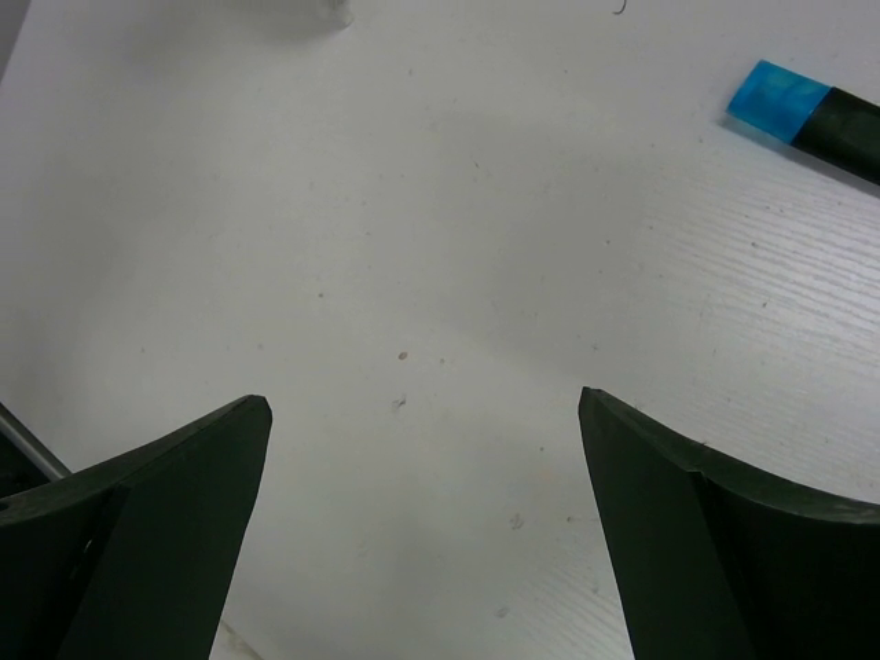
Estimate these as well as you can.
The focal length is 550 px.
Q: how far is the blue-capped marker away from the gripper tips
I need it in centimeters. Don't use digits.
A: Twenty-one centimetres.
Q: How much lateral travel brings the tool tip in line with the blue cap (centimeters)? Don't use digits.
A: Right: fifteen centimetres.
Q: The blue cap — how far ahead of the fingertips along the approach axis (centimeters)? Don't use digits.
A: Fourteen centimetres.
